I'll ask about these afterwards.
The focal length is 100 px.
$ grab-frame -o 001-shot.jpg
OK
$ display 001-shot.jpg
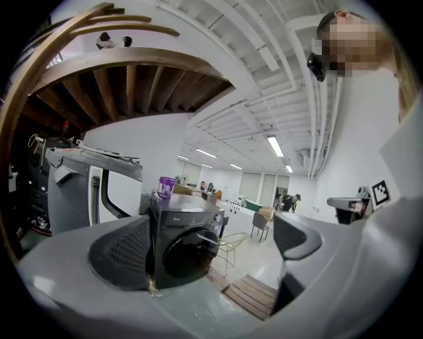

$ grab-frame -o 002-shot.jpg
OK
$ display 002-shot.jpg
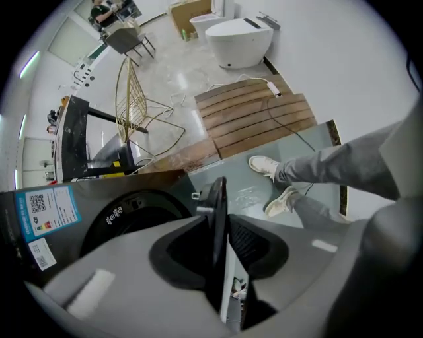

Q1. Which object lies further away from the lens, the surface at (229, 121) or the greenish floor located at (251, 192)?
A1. the surface at (229, 121)

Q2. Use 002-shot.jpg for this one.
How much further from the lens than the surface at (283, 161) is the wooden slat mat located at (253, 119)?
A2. 0.3 feet

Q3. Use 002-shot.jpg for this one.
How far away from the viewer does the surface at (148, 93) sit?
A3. 3.2 feet

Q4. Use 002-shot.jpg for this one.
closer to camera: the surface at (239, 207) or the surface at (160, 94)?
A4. the surface at (239, 207)

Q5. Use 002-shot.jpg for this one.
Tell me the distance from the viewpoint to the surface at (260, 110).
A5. 2.2 feet

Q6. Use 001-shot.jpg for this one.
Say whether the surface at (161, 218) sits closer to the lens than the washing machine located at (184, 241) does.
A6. yes

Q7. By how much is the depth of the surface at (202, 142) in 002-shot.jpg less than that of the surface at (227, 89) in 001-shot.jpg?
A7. 2.2 feet

